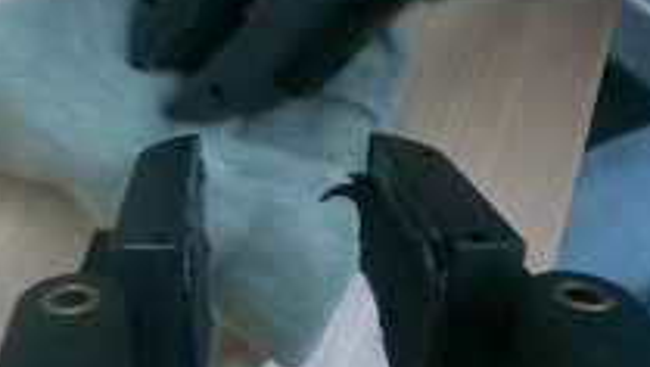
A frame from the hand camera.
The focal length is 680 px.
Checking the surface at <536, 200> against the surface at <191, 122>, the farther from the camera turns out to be the surface at <536, 200>.
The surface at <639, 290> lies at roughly 26.9 cm from the camera.
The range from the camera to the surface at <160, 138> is 10.5 cm.
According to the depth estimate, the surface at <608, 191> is 28.6 cm from the camera.
